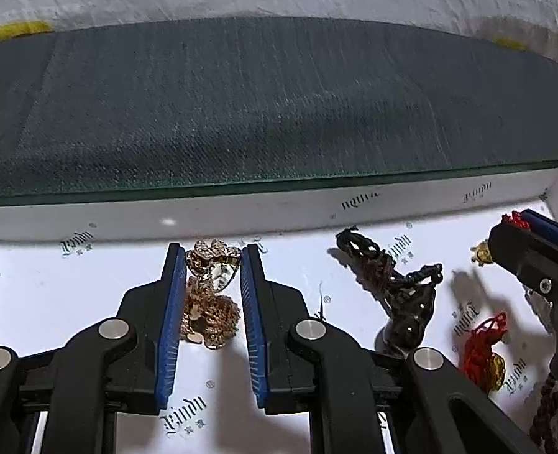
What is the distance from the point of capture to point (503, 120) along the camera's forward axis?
0.270m

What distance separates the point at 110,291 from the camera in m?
0.150

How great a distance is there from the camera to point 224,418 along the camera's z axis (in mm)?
132

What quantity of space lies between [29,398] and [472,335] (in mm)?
166

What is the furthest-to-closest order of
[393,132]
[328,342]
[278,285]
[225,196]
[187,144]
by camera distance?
1. [393,132]
2. [187,144]
3. [225,196]
4. [278,285]
5. [328,342]

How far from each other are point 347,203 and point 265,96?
12.1 cm

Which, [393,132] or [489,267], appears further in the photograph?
[393,132]

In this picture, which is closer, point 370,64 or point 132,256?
point 132,256

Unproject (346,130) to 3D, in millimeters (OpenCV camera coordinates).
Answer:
(45, -61, 242)

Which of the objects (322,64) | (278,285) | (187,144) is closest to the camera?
(278,285)

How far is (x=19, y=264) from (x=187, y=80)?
6.80 inches

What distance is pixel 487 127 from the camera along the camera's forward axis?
0.263 meters

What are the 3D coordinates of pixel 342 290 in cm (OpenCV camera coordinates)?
(2.8, 2.8, 16.6)

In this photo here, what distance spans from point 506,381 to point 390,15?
0.343 metres

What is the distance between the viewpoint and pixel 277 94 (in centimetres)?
25.4

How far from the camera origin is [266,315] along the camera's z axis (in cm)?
9.2

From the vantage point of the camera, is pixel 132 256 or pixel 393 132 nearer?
pixel 132 256

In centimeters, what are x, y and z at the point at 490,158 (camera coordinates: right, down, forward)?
(15.4, -4.1, 24.3)

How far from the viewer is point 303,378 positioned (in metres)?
0.075

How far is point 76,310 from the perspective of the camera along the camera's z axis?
0.468 ft

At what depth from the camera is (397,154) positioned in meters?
0.237

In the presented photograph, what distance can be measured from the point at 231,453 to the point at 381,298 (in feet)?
0.294
